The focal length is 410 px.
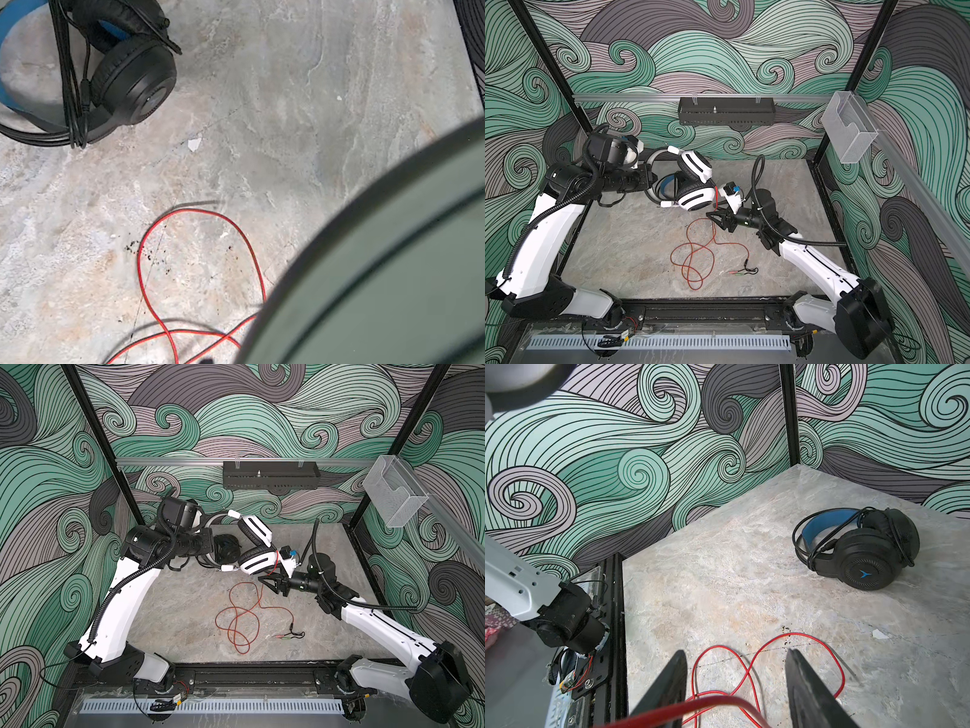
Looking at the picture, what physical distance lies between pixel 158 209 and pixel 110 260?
75mm

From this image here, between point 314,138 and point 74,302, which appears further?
point 314,138

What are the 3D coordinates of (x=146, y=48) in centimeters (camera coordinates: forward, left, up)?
(40.7, 10.0, 12.9)

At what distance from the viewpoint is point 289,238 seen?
0.549 meters

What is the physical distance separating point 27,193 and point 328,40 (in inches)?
18.82

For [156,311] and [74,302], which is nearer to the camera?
[74,302]

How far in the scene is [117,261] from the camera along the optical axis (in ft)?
1.500

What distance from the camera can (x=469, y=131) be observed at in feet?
0.201

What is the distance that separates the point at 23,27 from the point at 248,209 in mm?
341

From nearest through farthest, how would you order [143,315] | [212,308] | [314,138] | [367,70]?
[143,315] → [212,308] → [314,138] → [367,70]

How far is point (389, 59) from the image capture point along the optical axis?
68.6 centimetres

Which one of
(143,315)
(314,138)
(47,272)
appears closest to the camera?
(47,272)

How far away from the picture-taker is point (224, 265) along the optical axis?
1.662ft

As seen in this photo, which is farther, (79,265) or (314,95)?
(314,95)

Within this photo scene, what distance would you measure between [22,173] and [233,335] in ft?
0.964

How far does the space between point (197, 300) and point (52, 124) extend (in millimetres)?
246

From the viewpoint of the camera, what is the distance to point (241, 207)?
529 millimetres

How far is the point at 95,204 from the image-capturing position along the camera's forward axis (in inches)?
17.99

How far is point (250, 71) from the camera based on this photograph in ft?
1.872

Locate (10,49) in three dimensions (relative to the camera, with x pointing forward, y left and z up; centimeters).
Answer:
(44.6, 26.6, 14.2)

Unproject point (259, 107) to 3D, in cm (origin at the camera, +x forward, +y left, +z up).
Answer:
(56.6, -2.2, 9.9)

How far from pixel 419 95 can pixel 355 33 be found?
0.151 metres

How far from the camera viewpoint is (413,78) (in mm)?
699
